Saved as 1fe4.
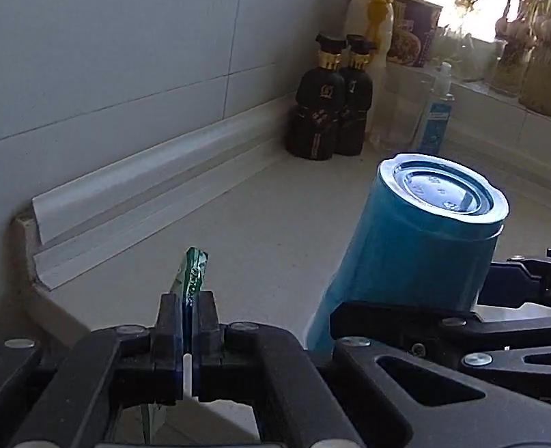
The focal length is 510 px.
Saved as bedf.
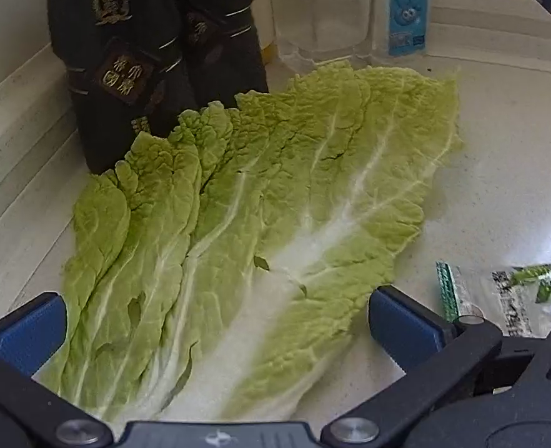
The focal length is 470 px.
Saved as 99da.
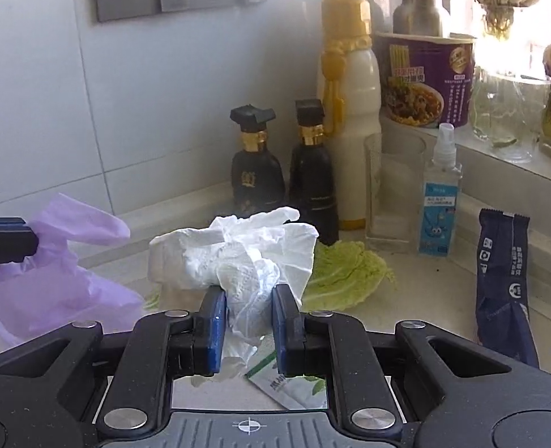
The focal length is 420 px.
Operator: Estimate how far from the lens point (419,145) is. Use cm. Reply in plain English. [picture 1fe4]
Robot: From the lens, point (419,145) is about 69.1 cm away.
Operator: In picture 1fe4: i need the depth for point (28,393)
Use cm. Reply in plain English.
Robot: The picture puts point (28,393) at a depth of 7.7 cm.
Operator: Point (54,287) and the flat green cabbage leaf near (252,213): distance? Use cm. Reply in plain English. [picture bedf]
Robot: As the crow flies, point (54,287) to the flat green cabbage leaf near (252,213) is 8.9 cm.
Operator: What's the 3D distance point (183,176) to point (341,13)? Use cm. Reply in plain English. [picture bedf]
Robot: A string stretched from point (183,176) to point (341,13) would measure 17.2 cm.
